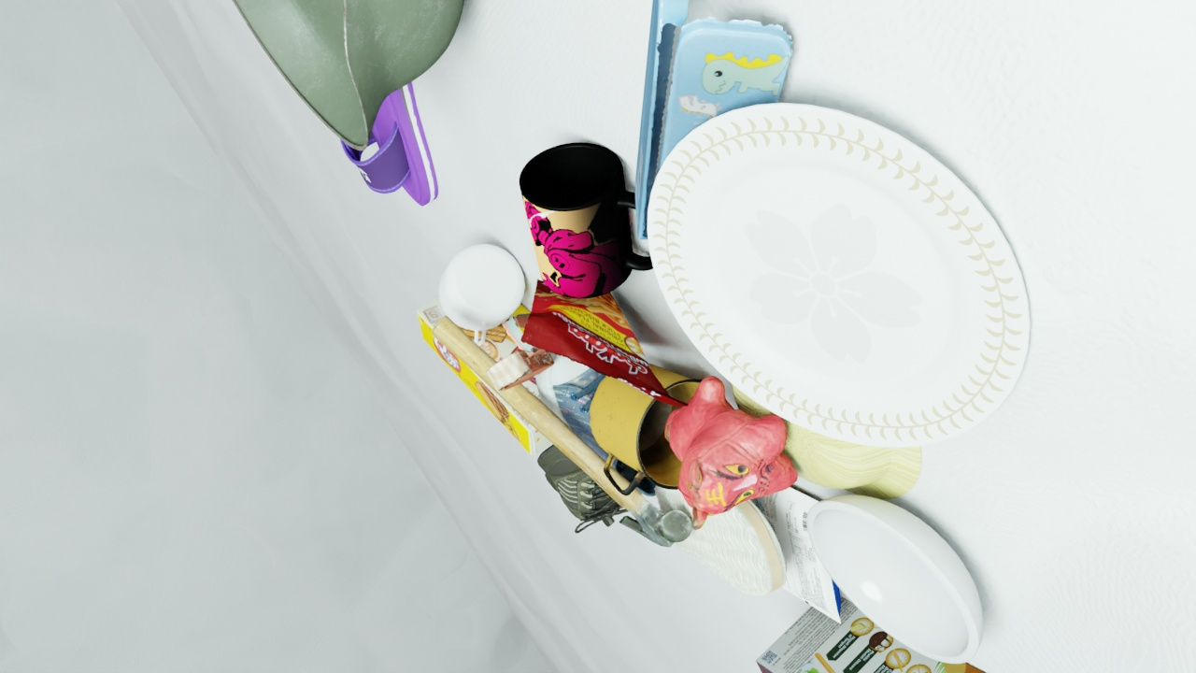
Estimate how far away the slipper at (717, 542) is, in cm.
83.0
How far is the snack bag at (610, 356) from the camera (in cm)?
74.1
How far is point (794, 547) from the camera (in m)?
0.770
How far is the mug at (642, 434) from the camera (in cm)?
79.2
